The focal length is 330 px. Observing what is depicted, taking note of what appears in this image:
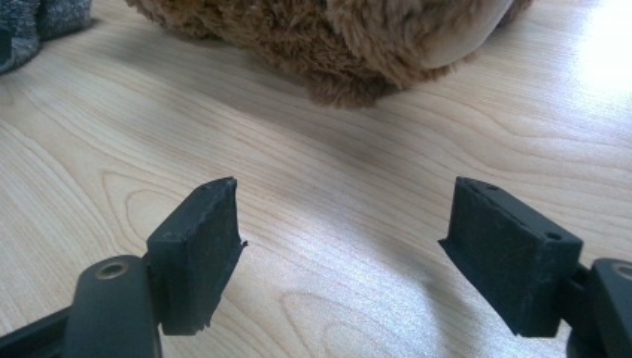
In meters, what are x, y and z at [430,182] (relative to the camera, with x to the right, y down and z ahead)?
(0.050, 0.002, 0.142)

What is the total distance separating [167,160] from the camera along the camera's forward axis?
6.98 inches

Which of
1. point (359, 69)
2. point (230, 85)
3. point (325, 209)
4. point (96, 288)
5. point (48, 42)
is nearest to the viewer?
point (96, 288)

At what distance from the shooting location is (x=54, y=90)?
9.80 inches

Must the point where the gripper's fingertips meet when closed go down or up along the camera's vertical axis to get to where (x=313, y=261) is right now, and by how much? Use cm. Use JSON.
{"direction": "down", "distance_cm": 2.6}

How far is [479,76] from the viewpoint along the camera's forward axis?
0.605ft

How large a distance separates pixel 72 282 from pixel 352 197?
12.5 cm

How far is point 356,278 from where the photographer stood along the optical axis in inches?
4.72

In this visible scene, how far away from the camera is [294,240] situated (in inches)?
5.26

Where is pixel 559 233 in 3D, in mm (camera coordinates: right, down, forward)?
(50, 11, 66)

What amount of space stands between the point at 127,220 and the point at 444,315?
0.469 feet

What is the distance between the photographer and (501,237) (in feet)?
0.25

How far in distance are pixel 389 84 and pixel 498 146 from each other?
71 mm

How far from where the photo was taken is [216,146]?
0.584 ft

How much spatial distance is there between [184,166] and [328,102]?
0.289ft

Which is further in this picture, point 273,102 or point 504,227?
point 273,102

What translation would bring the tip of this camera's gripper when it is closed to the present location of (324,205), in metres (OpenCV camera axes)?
(-0.005, 0.005, 0.030)

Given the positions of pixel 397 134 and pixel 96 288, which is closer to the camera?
pixel 96 288

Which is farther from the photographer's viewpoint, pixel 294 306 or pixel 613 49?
pixel 613 49

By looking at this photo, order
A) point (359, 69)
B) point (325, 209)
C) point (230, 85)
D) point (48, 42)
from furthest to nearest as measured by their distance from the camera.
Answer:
point (48, 42) → point (230, 85) → point (359, 69) → point (325, 209)

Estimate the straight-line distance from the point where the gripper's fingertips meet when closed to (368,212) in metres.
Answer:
0.03

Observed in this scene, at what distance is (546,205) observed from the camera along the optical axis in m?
0.13

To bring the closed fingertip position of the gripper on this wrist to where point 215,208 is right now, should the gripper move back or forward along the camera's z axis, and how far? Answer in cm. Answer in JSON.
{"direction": "back", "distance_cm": 3.0}

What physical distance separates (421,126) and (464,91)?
0.121 ft

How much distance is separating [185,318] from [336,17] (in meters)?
0.13

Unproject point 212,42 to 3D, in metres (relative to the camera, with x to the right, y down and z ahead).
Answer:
(-0.083, -0.110, 0.261)

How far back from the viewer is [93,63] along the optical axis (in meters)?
0.27
